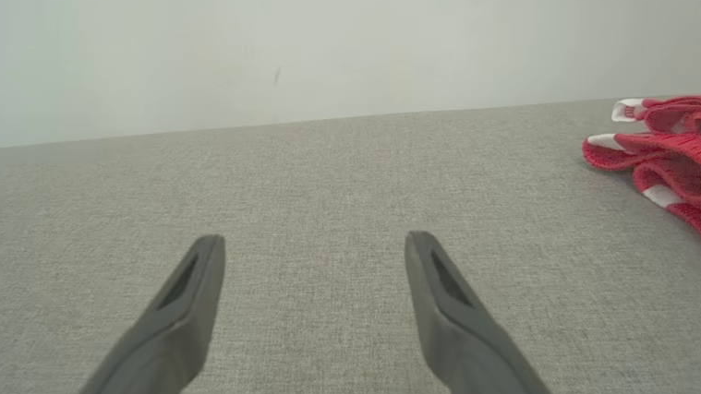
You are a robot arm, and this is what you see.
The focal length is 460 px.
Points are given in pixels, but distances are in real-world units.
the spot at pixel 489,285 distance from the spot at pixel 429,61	0.412 meters
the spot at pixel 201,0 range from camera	0.546 meters
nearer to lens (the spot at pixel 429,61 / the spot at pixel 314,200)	the spot at pixel 314,200
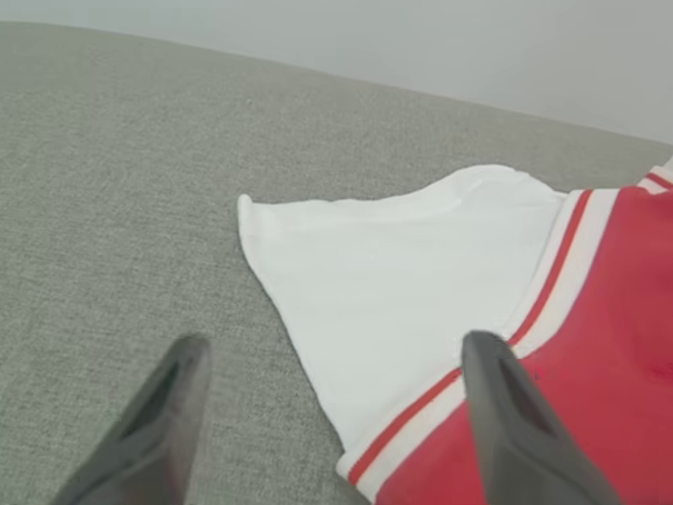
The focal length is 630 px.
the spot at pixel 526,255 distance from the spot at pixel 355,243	0.066 meters
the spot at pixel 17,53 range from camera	0.383 meters
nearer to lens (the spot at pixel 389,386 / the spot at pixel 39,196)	the spot at pixel 389,386
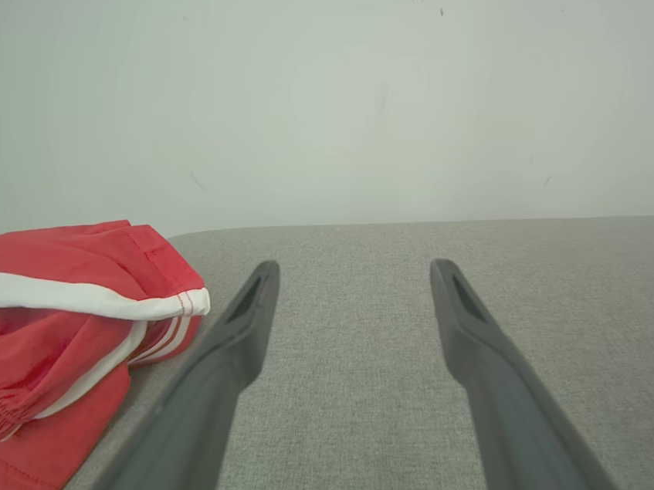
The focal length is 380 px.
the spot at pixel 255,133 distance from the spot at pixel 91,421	0.500 meters
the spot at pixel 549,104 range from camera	0.554 meters
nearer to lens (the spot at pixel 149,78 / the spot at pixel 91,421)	the spot at pixel 91,421
